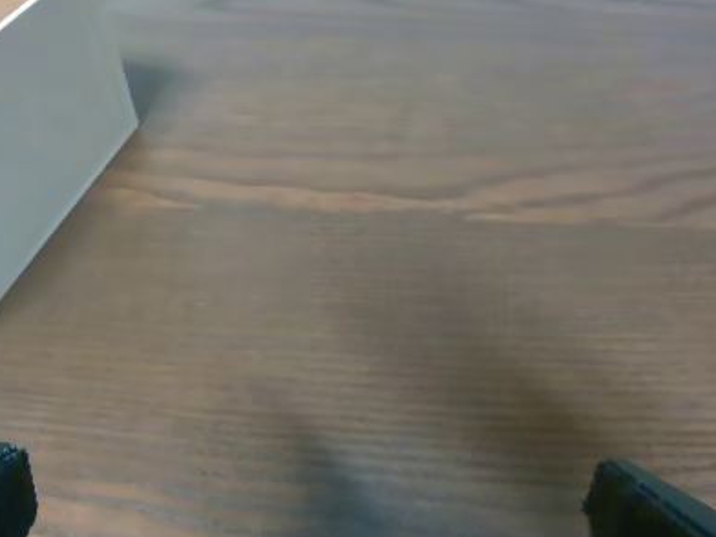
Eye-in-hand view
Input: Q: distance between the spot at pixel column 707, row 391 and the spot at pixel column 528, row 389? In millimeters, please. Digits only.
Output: 72
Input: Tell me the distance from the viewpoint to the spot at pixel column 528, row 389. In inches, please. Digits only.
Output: 9.8
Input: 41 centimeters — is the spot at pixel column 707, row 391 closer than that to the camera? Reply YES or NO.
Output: YES
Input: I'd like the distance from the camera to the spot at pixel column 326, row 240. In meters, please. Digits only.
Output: 0.302
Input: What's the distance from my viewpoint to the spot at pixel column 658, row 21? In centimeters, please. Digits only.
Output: 46.2
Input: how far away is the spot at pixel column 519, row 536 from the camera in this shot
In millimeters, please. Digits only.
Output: 210
